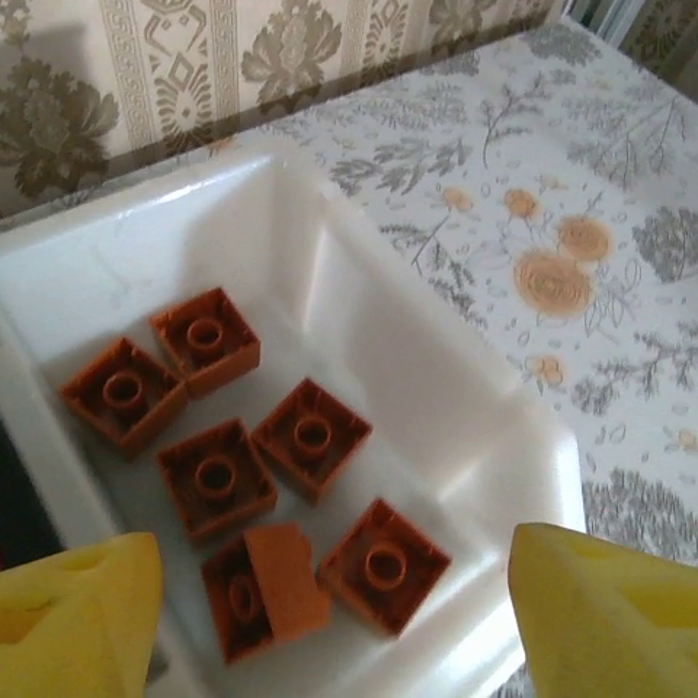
Does the diamond-turned brown-orange lego at (x=386, y=566) have a width larger than 20 millimeters? (Y/N) Answer: Y
Give me the range from the camera to the white tray. (in millimetres) Answer: About 177 millimeters from the camera.
Tell me how far it is between the diamond-turned brown-orange lego at (x=386, y=566) and the white tray at (x=467, y=454). (in millimetres) Answer: Best guess: 44 millimeters.
